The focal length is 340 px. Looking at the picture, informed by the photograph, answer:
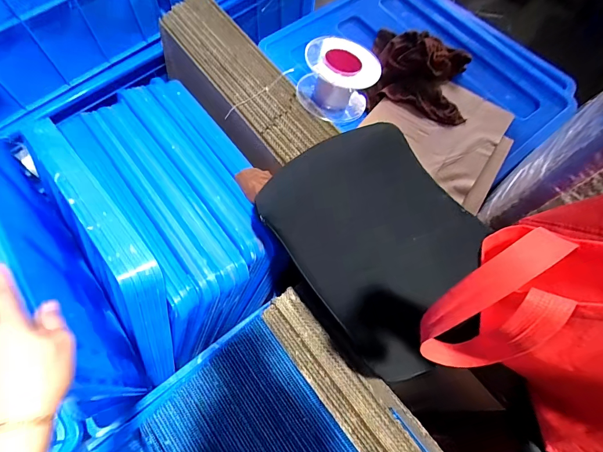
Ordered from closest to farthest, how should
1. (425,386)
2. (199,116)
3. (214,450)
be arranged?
(214,450) → (425,386) → (199,116)

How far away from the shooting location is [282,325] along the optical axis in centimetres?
61.1

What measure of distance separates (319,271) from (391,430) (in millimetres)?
281

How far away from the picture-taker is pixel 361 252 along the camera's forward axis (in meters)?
0.598

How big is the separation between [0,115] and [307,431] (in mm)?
871

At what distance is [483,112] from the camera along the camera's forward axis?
750mm

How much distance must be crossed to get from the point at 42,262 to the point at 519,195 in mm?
701

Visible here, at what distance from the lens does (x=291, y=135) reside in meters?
0.701

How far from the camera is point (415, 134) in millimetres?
682

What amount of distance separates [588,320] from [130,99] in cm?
83.9

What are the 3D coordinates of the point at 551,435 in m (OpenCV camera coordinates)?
(0.277, 0.232, 0.382)

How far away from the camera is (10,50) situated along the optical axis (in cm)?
68.1

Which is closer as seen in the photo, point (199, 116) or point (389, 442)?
point (389, 442)

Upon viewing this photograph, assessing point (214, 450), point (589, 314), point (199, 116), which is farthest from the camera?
point (199, 116)

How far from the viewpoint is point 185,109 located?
748mm

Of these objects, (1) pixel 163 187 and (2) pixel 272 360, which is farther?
(1) pixel 163 187

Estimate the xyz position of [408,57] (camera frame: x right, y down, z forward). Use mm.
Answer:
(234, -371, 758)

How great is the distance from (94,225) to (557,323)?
2.074 ft

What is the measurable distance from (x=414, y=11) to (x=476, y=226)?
26.52 inches

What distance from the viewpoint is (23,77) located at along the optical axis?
72.3 centimetres

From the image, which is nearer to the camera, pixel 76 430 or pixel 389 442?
pixel 389 442

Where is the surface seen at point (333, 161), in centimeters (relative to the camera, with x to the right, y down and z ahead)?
(5.7, -11.7, 62.2)

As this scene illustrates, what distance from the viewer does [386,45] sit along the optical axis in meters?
0.817
